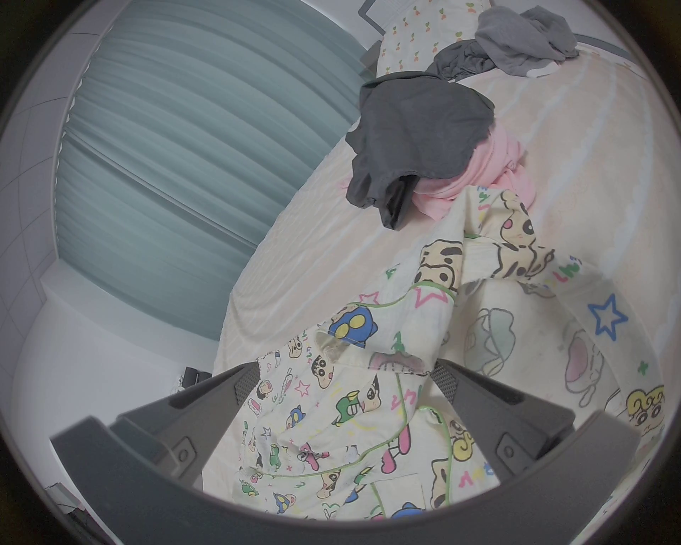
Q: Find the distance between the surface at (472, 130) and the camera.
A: 4.7 in, roughly.
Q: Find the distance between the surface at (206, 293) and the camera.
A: 64.1 in, roughly.
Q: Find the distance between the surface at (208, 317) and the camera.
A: 72.0 in, roughly.
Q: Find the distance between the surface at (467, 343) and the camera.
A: 4.7 in, roughly.
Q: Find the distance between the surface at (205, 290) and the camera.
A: 62.9 in, roughly.
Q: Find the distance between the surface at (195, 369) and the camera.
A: 67.1 in, roughly.
